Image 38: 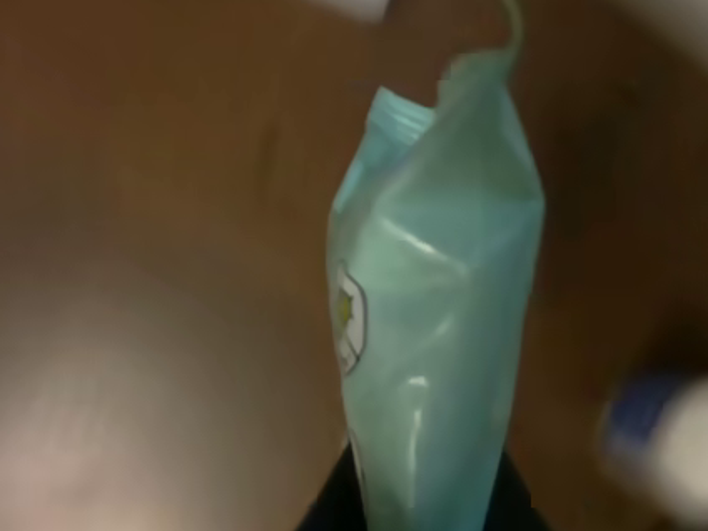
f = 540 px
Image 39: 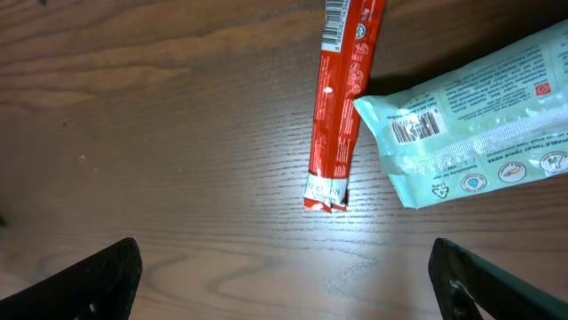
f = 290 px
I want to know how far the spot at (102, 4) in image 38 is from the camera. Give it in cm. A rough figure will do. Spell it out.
Forty centimetres
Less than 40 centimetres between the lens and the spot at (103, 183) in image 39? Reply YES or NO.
YES
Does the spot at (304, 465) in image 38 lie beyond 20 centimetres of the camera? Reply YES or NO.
YES
